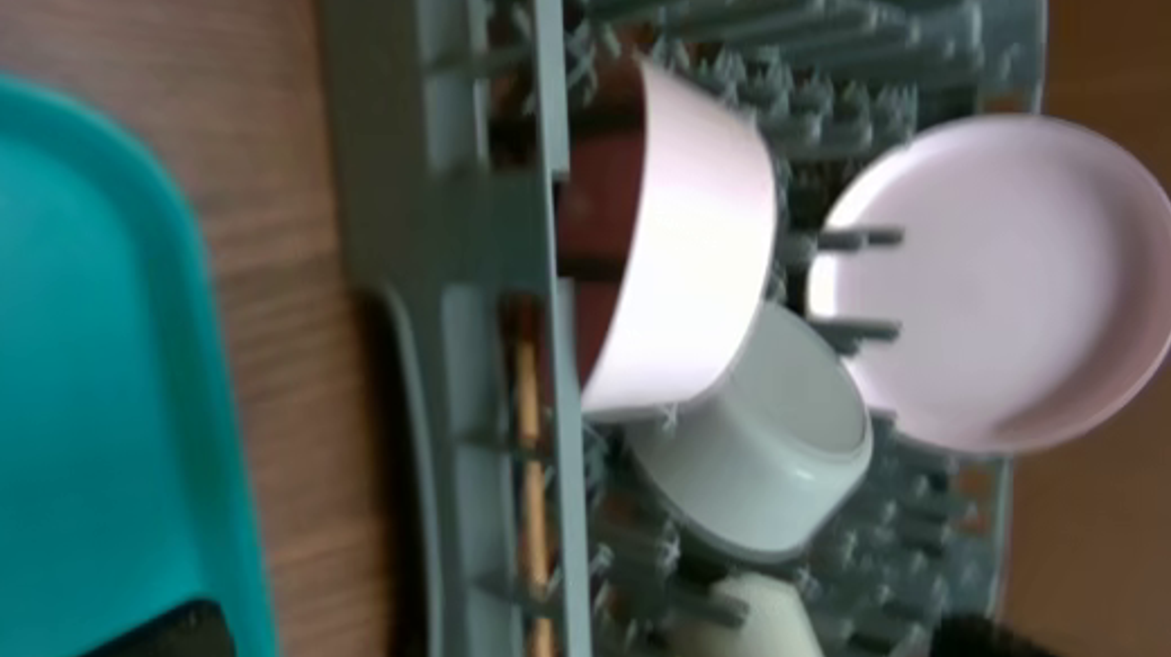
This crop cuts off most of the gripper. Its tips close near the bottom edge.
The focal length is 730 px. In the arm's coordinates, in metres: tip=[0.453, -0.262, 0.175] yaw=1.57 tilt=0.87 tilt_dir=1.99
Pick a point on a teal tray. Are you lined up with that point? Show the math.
Teal tray: at (57, 520)
Spot straight below the gripper: (128, 427)
Error right in the image ≈ -0.020 m
Error up in the image ≈ -0.025 m
Image right, in the arm's axes = (cos(yaw), sin(yaw)) = (cos(1.57), sin(1.57)) = (0.001, 1.000)
Image up, in the arm's axes = (-sin(yaw), cos(yaw)) = (-1.000, 0.001)
Move = error right * image right + error up * image up = -0.020 * (0.001, 1.000) + (-0.025) * (-1.000, 0.001) = (0.025, -0.020) m
Target = tip + move = (0.453, -0.262) + (0.025, -0.020) = (0.478, -0.282) m
Distance to move = sqrt(0.025^2 + (-0.020)^2) = 0.032 m
Lined up (within 0.02 m)? 0.032 >= 0.02, so no
